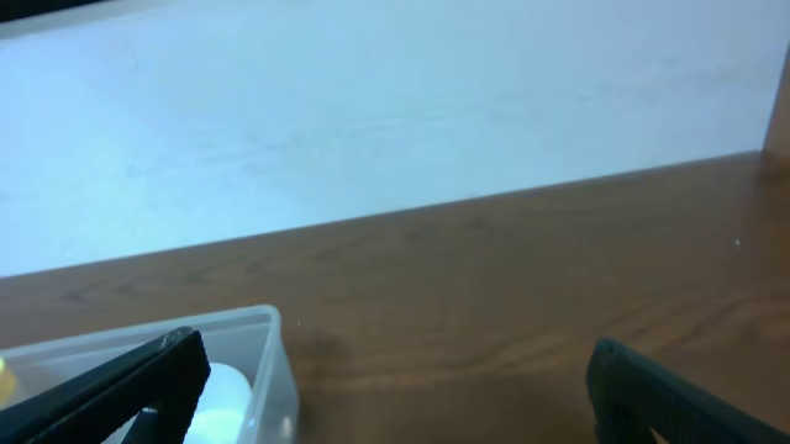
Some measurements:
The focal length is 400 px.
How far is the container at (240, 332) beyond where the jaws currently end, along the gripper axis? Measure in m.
0.182

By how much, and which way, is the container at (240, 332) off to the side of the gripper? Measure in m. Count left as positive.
0.123

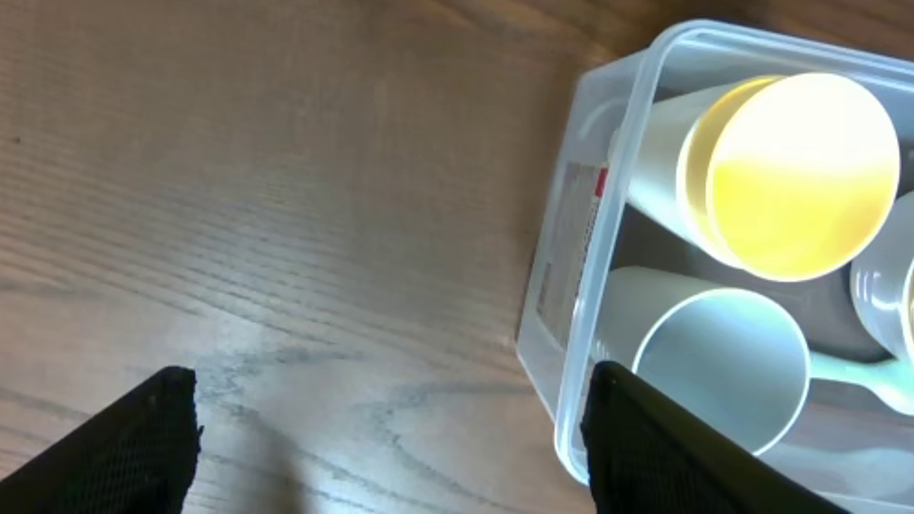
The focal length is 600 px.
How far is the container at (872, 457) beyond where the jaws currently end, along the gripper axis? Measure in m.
0.176

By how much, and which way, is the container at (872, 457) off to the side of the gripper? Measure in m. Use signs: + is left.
-0.295

